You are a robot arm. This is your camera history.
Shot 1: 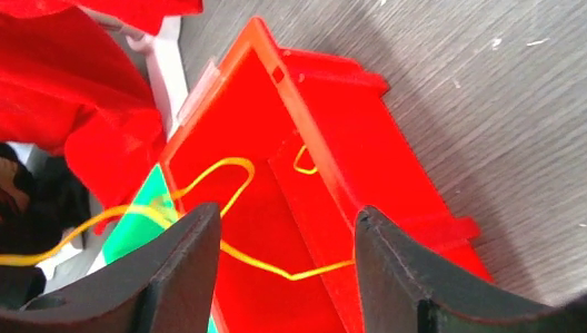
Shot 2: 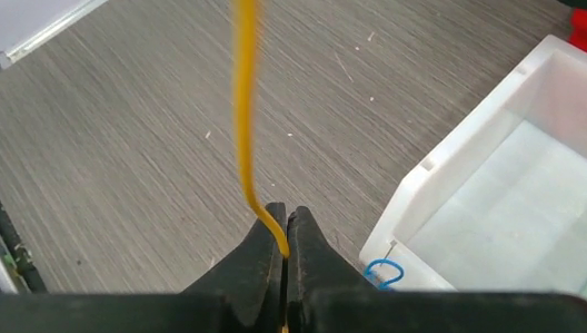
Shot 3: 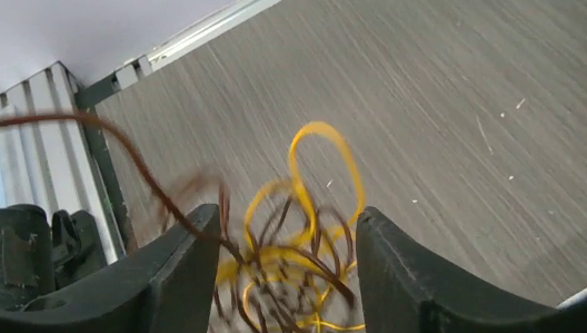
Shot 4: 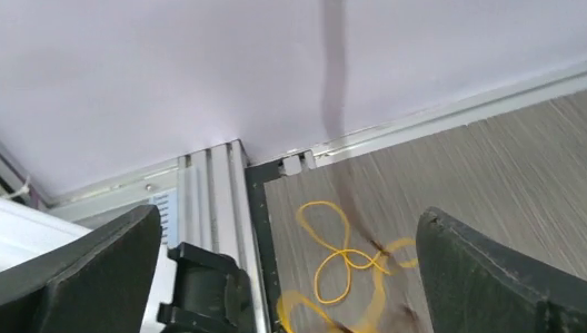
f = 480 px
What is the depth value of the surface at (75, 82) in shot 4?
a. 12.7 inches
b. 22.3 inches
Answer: b
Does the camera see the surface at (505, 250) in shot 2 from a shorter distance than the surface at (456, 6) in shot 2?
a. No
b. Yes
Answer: b
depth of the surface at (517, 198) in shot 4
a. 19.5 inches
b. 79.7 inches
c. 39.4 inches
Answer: a
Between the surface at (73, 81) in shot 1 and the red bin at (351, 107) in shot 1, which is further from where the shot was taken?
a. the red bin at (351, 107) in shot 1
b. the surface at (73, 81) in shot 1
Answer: b
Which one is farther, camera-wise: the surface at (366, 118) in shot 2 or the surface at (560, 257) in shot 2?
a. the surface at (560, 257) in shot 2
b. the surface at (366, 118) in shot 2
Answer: b
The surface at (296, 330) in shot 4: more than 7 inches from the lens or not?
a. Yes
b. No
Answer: a
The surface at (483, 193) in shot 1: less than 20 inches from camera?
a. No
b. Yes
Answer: b
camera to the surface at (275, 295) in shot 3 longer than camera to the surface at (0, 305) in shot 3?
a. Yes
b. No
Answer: a
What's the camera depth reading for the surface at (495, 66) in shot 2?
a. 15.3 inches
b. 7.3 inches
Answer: a
